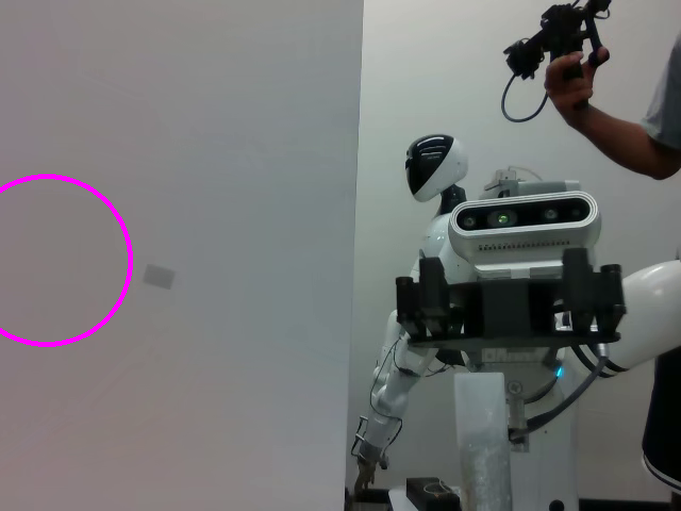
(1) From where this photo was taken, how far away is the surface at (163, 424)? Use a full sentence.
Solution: The camera depth at the surface at (163, 424) is 68.4 cm.
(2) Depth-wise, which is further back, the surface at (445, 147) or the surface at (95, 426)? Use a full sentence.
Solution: In terms of distance to the camera, between the surface at (445, 147) and the surface at (95, 426) the larger belongs to the surface at (445, 147).
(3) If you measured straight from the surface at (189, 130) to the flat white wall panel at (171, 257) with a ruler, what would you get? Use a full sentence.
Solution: Measured in 3D, the distance from the surface at (189, 130) to the flat white wall panel at (171, 257) is 13.5 cm.
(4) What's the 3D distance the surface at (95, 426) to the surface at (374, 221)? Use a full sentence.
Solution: In the real scene, the surface at (95, 426) and the surface at (374, 221) are separated by 183.6 cm, point to point.
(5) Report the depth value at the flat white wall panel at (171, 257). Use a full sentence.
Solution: From where the picture was taken, the flat white wall panel at (171, 257) is about 68.5 cm away.
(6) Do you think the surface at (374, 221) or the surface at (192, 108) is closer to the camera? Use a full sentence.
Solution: Between the surface at (374, 221) and the surface at (192, 108), the one closer to the camera is the surface at (192, 108).
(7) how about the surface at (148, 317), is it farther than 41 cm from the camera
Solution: Yes.
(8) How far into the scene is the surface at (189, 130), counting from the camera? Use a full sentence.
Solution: The surface at (189, 130) has a depth from the camera of 68.5 cm.
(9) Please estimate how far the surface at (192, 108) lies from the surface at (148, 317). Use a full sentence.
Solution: Measured point to point, the surface at (192, 108) and the surface at (148, 317) are 22.6 cm apart.
